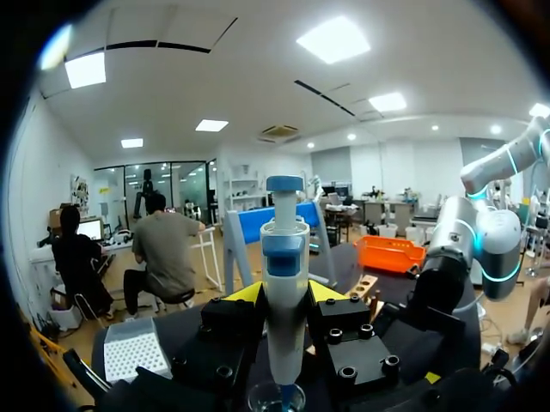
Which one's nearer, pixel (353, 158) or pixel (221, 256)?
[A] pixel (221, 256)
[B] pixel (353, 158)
A
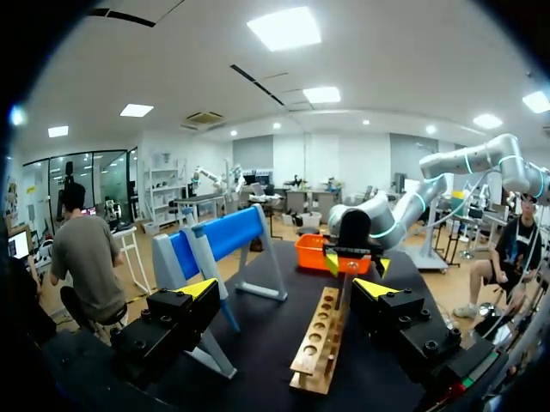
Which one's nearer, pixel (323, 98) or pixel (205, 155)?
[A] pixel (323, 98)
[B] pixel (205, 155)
A
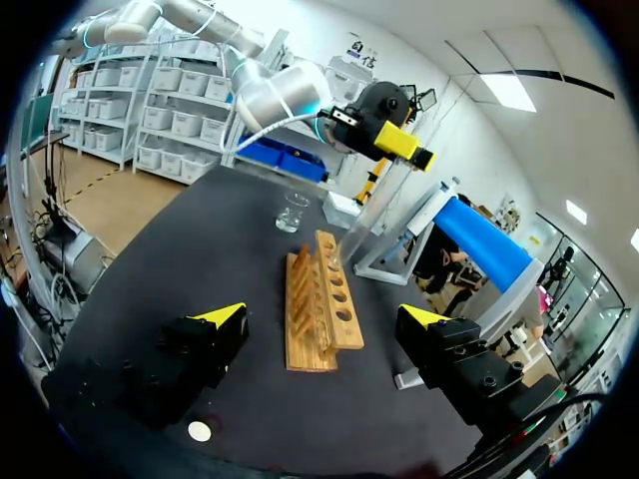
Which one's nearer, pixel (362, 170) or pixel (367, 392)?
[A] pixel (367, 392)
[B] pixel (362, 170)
A
